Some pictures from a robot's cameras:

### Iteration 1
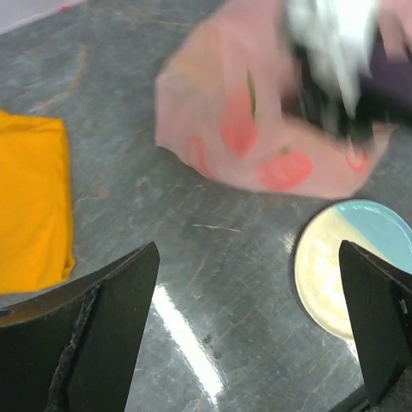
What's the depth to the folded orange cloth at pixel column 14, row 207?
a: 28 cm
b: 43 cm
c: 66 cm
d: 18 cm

b


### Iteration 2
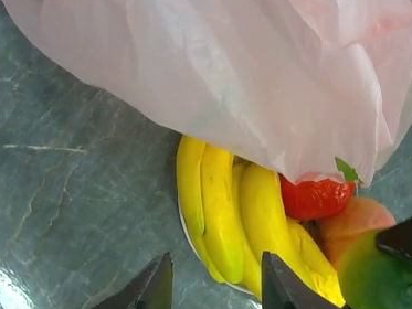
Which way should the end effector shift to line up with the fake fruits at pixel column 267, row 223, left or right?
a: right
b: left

a

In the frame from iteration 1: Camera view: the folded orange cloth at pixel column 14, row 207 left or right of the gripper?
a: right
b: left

b

